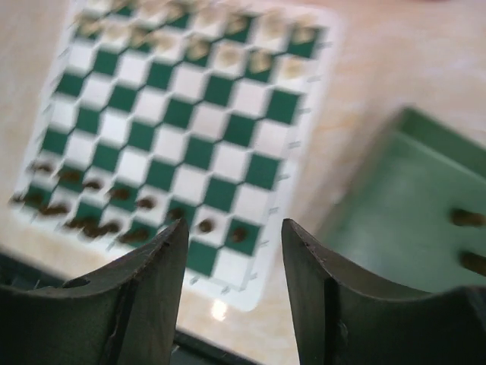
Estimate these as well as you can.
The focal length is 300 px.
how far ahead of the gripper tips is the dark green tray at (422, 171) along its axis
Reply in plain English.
4.7 inches more.
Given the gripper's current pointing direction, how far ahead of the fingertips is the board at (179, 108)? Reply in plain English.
8.2 inches.
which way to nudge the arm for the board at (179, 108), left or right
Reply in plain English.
Left, judging by the image.
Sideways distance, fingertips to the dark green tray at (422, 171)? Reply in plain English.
Roughly 7.3 inches to the right for the dark green tray at (422, 171).
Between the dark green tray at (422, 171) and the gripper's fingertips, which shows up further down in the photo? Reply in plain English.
The gripper's fingertips are further down in the photo.
